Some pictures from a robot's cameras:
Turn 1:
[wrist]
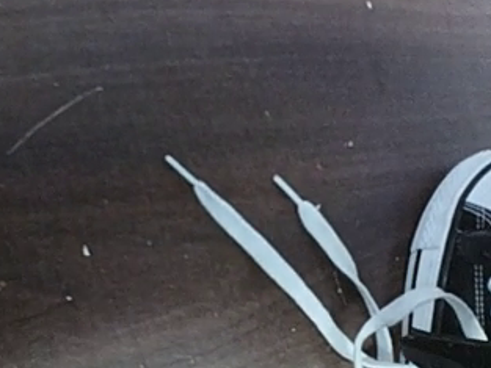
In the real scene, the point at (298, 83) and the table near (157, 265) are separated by 13.2 cm, point to point.
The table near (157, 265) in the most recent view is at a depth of 22.9 cm.
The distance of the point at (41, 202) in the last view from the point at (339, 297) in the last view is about 15.5 cm.
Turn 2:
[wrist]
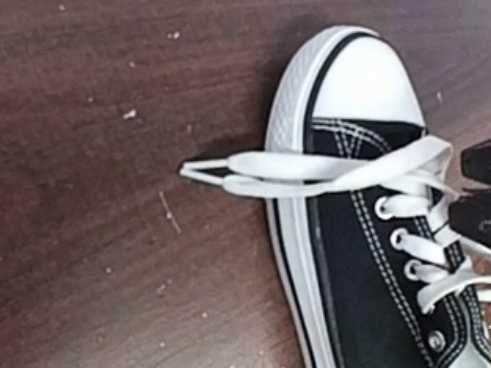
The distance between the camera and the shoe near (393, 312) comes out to 22.1 cm.
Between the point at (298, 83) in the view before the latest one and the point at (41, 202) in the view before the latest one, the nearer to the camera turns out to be the point at (41, 202) in the view before the latest one.
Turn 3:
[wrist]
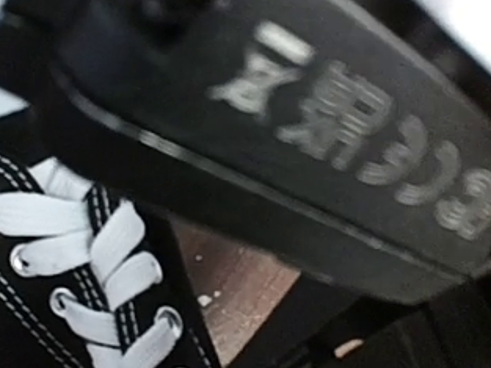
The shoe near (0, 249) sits 13.2 cm from the camera.
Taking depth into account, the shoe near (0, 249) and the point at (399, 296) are 11.4 cm apart.
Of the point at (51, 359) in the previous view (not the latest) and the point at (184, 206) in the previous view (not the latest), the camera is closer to the point at (51, 359) in the previous view (not the latest).
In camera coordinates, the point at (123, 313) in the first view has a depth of 21.6 cm.
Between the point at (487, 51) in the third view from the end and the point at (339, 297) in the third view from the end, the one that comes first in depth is the point at (339, 297) in the third view from the end.
